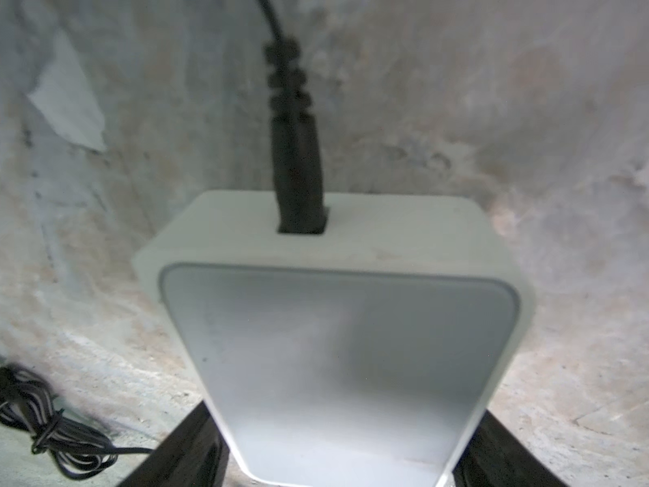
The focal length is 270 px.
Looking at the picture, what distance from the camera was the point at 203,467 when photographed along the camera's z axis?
8.0cm

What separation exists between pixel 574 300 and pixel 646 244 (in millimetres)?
19

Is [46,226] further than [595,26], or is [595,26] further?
[46,226]

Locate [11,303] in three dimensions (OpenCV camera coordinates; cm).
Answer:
(-10.8, 1.9, 10.1)

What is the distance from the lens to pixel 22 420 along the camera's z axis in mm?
128

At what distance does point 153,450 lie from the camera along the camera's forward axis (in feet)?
0.237

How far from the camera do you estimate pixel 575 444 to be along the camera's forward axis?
0.107 m

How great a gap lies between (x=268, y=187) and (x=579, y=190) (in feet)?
0.214

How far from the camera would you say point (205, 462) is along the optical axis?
81 mm

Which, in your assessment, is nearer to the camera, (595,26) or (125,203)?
(595,26)

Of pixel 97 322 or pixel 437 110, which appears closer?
pixel 437 110

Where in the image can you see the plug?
(298, 186)

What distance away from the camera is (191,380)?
0.115 m

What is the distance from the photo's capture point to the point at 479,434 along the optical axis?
71mm

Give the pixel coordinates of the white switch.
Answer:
[341,358]

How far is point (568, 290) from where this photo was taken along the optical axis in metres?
0.067

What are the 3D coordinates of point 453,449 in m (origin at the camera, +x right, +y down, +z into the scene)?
(0.031, 0.047, 0.065)

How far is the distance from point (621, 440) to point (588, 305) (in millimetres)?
80

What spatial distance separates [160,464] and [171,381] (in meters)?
0.052
